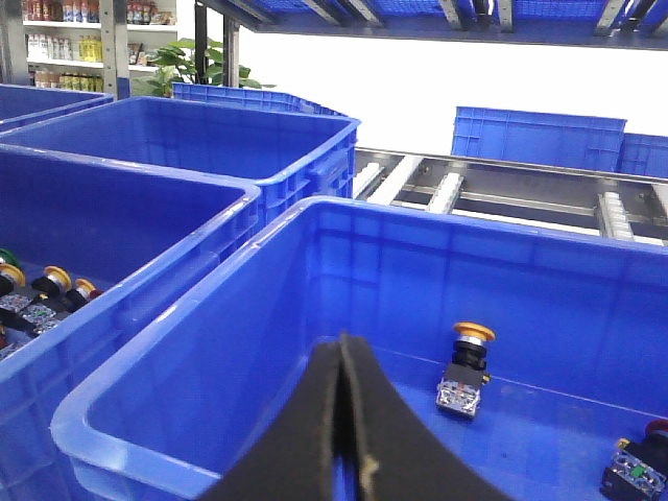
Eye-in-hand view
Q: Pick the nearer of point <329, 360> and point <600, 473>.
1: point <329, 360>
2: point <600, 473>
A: 1
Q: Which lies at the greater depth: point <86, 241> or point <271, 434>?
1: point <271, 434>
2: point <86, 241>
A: 2
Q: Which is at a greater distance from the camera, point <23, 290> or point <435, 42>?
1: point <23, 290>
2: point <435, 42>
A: 2
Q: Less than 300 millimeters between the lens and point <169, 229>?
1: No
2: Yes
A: 1
